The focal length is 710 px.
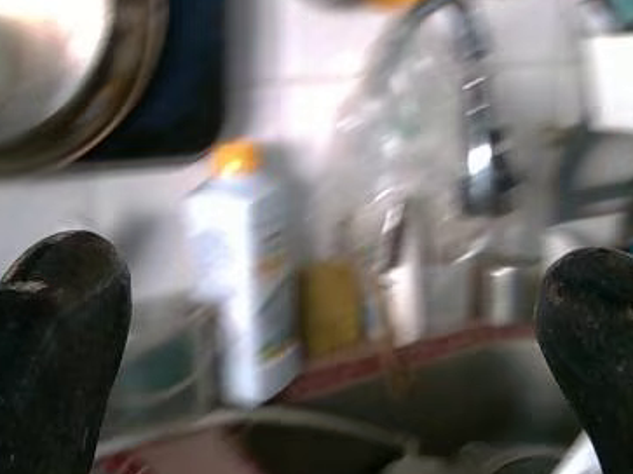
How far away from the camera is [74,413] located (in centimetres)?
8.1

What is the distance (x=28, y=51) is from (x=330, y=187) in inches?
12.94

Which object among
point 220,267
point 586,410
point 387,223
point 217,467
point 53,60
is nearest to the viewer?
point 586,410

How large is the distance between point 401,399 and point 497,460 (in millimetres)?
109

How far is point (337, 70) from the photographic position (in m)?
0.708

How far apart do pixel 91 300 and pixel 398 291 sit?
0.656m

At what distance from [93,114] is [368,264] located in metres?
0.297

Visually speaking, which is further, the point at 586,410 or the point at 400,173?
the point at 400,173

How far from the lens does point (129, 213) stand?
0.635m

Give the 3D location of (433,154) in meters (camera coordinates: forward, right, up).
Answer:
(0.644, 0.106, 0.076)

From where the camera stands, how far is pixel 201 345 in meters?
0.587

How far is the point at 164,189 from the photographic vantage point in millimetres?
647

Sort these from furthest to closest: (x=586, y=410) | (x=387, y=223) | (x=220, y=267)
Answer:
(x=387, y=223) > (x=220, y=267) > (x=586, y=410)

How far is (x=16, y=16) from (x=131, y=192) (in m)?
0.197

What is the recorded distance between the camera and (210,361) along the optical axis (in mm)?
598

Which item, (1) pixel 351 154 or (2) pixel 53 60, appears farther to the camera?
(1) pixel 351 154

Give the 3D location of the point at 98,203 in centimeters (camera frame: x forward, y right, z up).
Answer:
(61.8, -19.5, 3.1)

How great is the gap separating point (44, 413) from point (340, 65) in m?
0.669

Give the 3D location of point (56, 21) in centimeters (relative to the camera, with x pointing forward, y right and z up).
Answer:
(48.2, -18.3, 15.2)

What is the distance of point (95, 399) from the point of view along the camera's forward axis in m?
0.090

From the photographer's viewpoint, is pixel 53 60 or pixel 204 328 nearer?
pixel 53 60

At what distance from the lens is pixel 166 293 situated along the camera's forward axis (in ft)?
2.192

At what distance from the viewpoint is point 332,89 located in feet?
2.325
